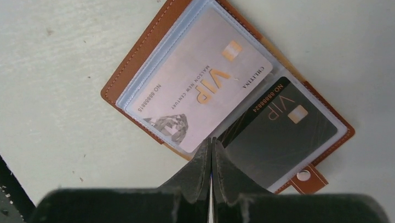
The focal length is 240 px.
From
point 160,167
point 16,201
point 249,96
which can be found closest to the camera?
point 249,96

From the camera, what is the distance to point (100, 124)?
0.185 meters

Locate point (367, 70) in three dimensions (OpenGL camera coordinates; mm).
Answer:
(116, 28, -152)

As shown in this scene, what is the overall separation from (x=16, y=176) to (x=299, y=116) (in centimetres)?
23.6

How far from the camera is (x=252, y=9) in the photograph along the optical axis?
146 mm

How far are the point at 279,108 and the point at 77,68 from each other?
0.464 ft

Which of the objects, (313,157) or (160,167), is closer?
(313,157)

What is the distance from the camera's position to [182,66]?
15.2cm

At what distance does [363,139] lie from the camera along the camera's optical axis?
0.171 metres

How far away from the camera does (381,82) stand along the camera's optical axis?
154 millimetres

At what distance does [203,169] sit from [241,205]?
61 mm

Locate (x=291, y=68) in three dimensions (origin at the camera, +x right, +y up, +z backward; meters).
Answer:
(0.063, 0.029, -0.154)

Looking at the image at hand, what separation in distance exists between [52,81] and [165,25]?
0.305 ft

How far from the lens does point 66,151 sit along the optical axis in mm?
197

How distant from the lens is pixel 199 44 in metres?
0.146

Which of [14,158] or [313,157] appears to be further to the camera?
[14,158]

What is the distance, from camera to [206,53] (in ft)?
0.484
